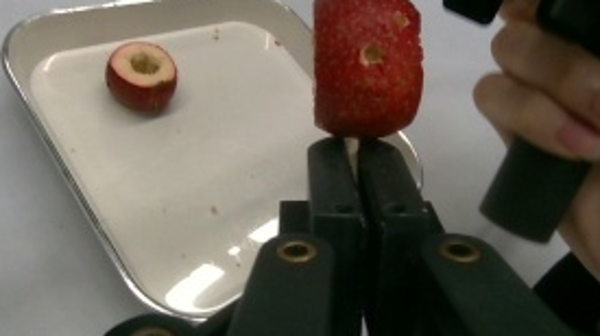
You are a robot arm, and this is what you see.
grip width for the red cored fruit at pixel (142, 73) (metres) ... 0.028
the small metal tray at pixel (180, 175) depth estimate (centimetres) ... 19.5
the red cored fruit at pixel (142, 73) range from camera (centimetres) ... 20.8
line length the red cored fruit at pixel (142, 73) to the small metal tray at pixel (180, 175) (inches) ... 2.0
